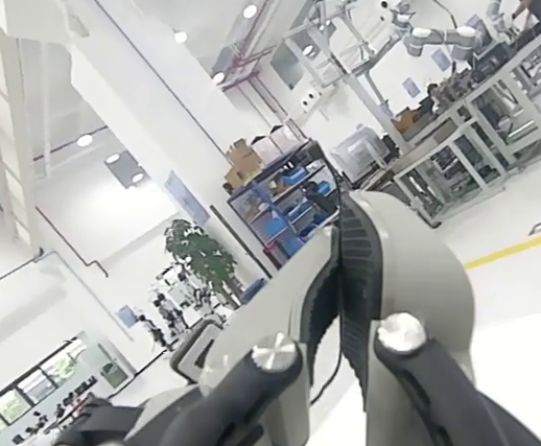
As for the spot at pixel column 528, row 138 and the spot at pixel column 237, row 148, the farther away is the spot at pixel column 237, row 148.
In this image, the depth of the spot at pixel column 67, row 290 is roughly 775 centimeters.
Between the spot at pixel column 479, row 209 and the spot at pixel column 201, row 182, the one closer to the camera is the spot at pixel column 479, row 209.
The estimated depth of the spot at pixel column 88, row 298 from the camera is 769 centimeters.
